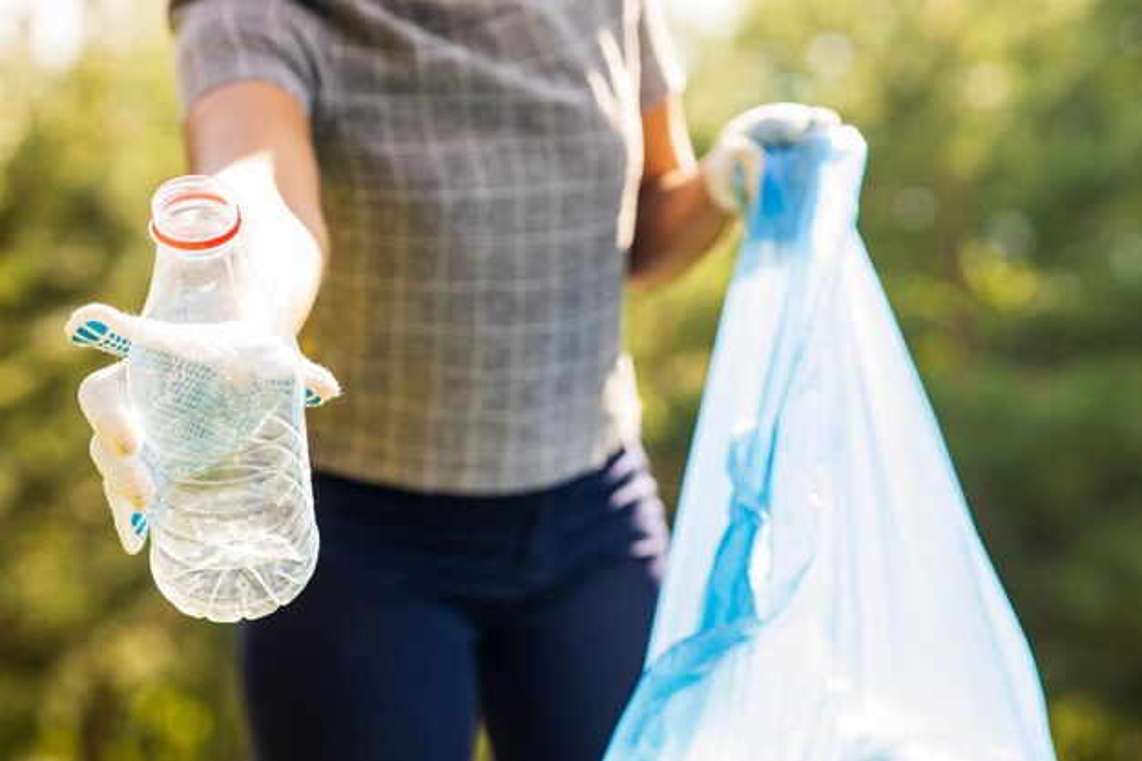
What is the longest measurement of the crushed plastic bottle located at (221,416)?
Answer: 0.193 m.
Find the true width of the crushed plastic bottle located at (221,416).
Answer: 0.070 m.
